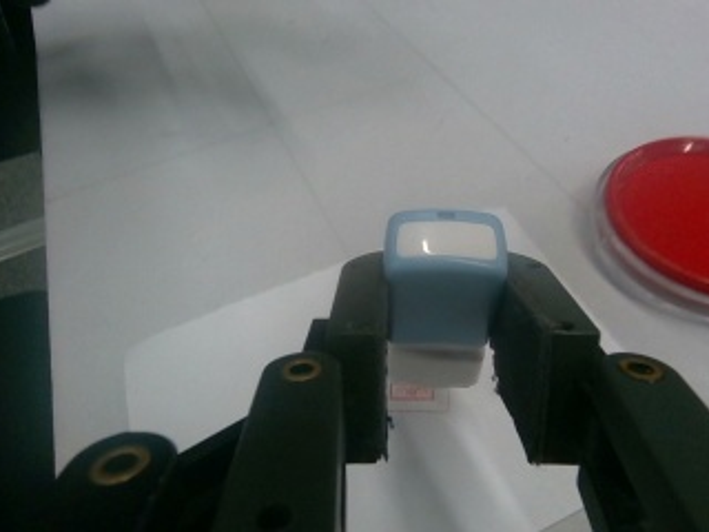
Going straight from the stamp at pixel x=442, y=284 to pixel x=692, y=415 covers 4.4 centimetres.
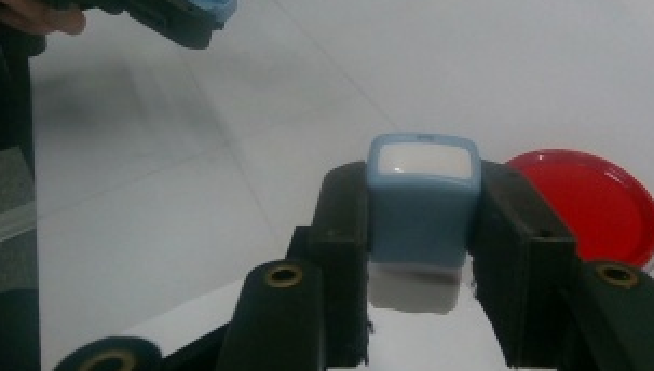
Going straight from the blue stamp at pixel x=421, y=199 to pixel x=320, y=35 covers 30.1 centimetres.
